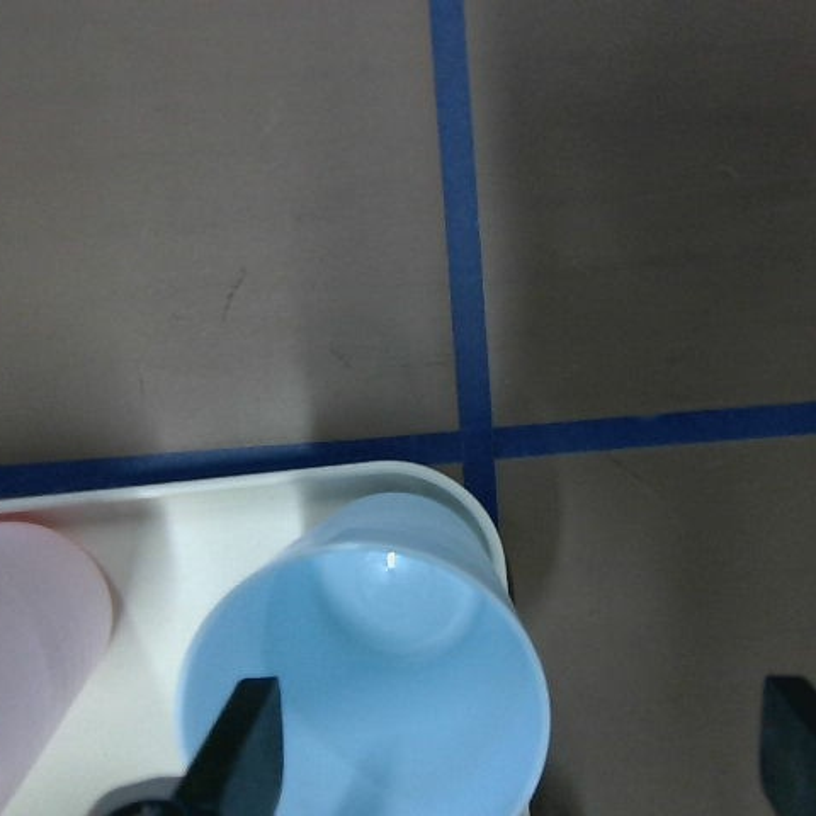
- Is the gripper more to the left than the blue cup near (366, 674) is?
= no
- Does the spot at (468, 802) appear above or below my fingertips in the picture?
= below
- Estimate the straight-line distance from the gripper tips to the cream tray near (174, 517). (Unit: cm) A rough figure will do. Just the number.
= 11
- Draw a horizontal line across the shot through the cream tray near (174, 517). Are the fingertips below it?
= yes
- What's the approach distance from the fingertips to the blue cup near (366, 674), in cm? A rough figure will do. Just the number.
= 4
